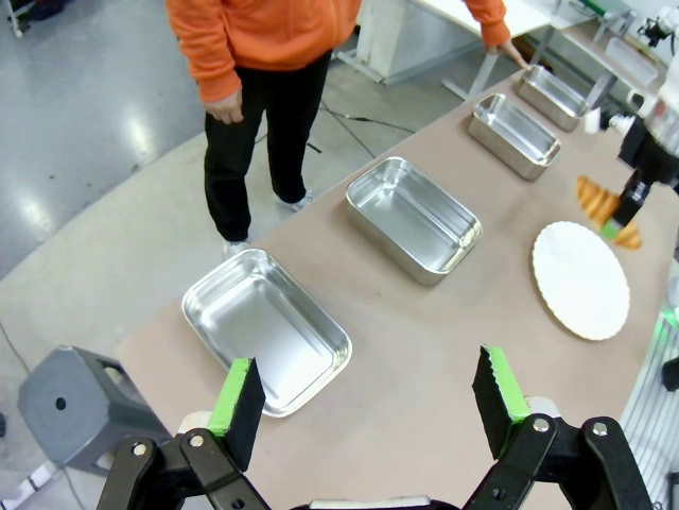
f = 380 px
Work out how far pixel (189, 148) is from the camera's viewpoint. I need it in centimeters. Roughly 176.3 cm.
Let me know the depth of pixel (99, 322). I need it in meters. I'd estimate 1.315 m.
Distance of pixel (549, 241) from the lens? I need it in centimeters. Pixel (549, 241) sits about 58.8 cm away.
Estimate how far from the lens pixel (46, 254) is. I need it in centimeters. The depth is 139.7 cm.
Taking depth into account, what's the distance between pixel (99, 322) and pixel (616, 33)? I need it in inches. Just about 107.7 in.
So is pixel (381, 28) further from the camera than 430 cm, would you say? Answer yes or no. no
